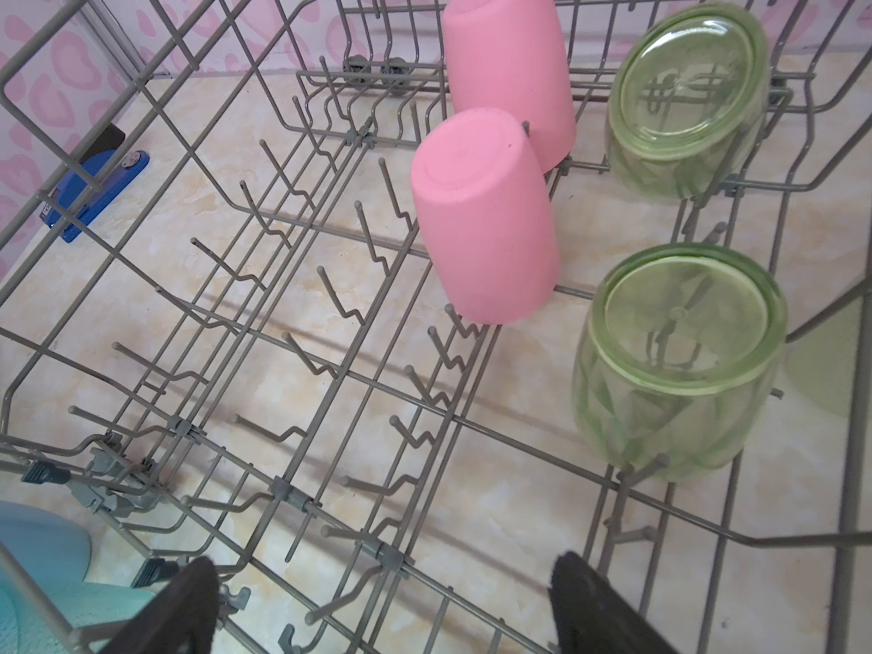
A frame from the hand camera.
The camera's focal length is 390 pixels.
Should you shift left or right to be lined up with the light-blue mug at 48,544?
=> left
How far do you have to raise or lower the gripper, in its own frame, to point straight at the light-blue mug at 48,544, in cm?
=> down 16.6
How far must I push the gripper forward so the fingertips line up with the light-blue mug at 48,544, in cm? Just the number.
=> 14.7
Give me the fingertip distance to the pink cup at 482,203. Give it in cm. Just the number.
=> 16.1
